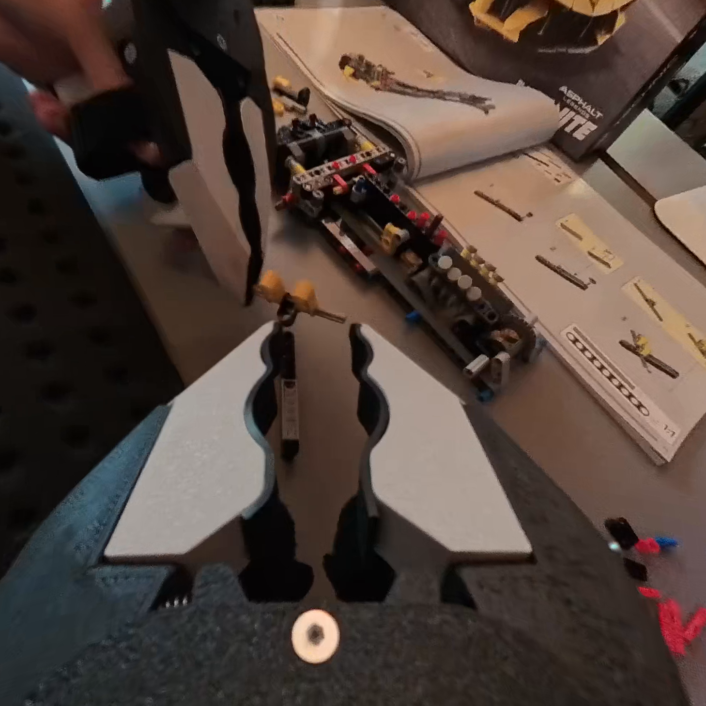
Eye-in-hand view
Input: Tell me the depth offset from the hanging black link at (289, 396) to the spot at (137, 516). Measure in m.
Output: -0.129 m
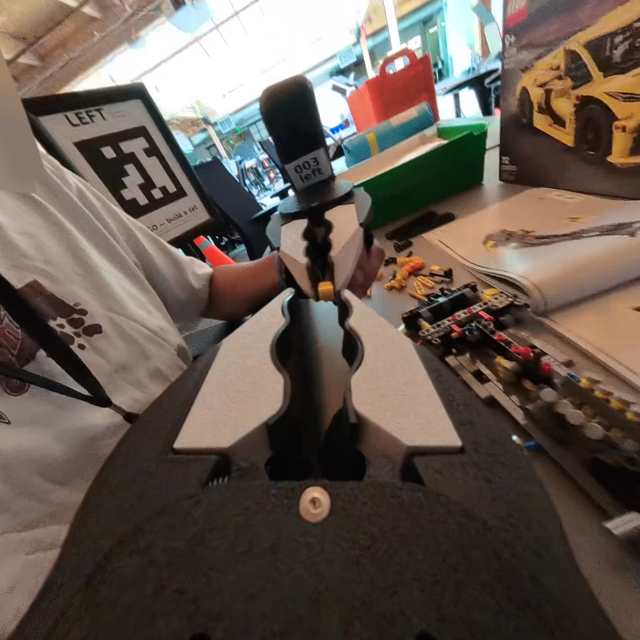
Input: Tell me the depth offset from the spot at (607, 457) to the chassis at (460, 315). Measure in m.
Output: 0.108 m
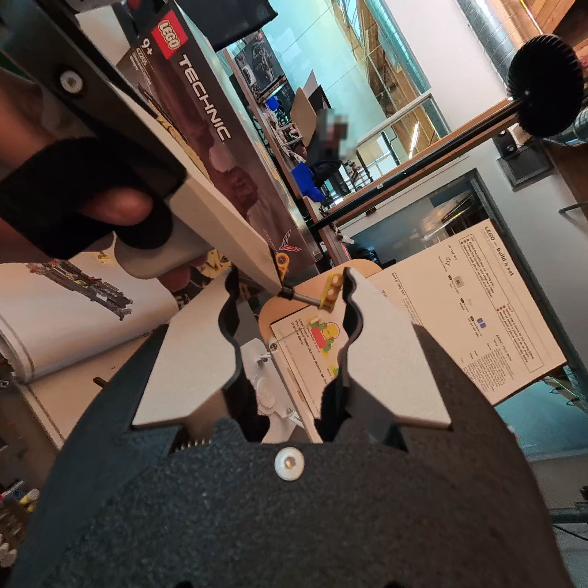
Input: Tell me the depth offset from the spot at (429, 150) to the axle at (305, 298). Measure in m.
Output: -2.003 m
